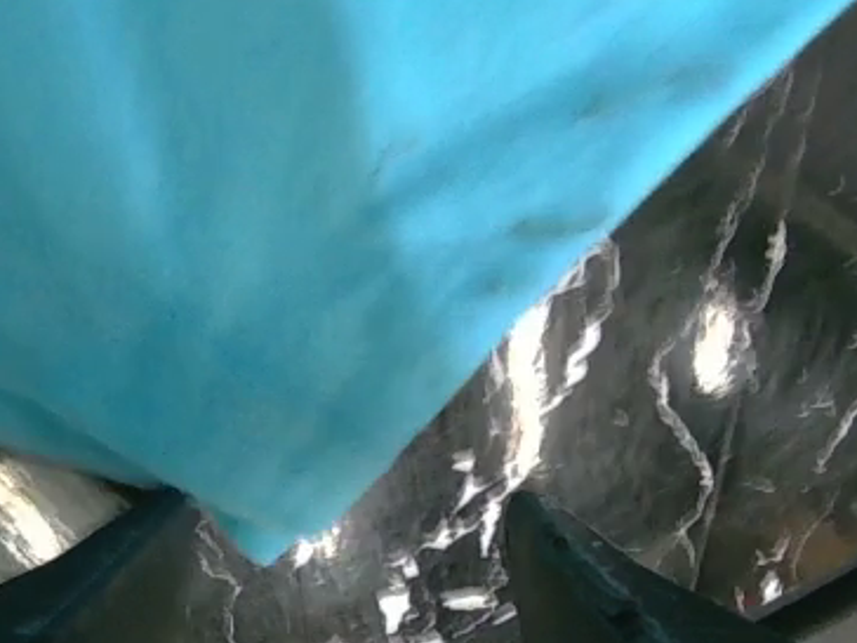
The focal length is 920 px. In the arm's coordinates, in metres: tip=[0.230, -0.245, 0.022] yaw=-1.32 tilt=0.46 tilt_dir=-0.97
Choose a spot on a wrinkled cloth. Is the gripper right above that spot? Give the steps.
Wrinkled cloth: pixel (140, 149)
Where the gripper would land: (341, 505)
Offset right in the image ≈ -0.023 m
Offset up in the image ≈ 0.064 m
Image right, in the arm's axes = (cos(yaw), sin(yaw)) = (cos(-1.32), sin(-1.32)) = (0.248, -0.969)
Image up, in the arm's axes = (-sin(yaw), cos(yaw)) = (0.969, 0.248)
Move = offset right * image right + offset up * image up = -0.023 * (0.248, -0.969) + 0.064 * (0.969, 0.248) = (0.056, 0.038) m
New position = tip + move = (0.230, -0.245) + (0.056, 0.038) = (0.286, -0.207) m
Distance to move = sqrt(0.056^2 + 0.038^2) = 0.068 m
Lined up (within 0.02 m)? 0.068 >= 0.02, so no
